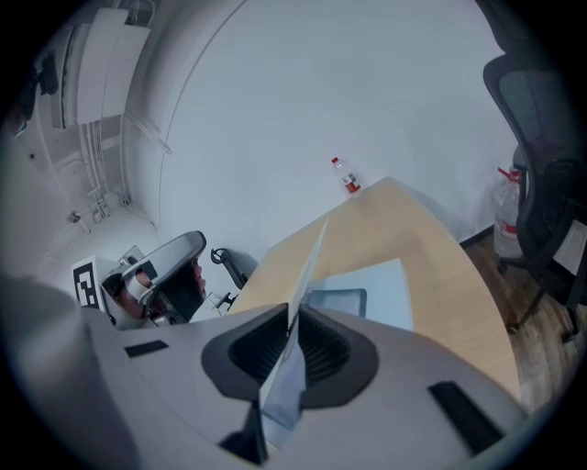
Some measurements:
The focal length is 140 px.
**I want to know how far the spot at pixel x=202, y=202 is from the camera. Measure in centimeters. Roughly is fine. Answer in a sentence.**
The spot at pixel x=202, y=202 sits 111 centimeters from the camera.

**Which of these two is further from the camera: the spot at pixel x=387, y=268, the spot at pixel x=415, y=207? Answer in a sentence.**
Out of the spot at pixel x=387, y=268 and the spot at pixel x=415, y=207, the one further from the camera is the spot at pixel x=415, y=207.

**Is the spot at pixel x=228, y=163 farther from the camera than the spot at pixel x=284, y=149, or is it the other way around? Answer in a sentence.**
Comparing the spot at pixel x=228, y=163 with the spot at pixel x=284, y=149, the object at greater depth is the spot at pixel x=228, y=163.

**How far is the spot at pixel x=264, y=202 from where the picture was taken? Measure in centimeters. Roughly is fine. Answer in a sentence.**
The distance between the lens and the spot at pixel x=264, y=202 is 92 centimeters.

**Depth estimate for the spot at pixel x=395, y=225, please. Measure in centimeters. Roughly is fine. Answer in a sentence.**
The camera is separated from the spot at pixel x=395, y=225 by 34 centimeters.

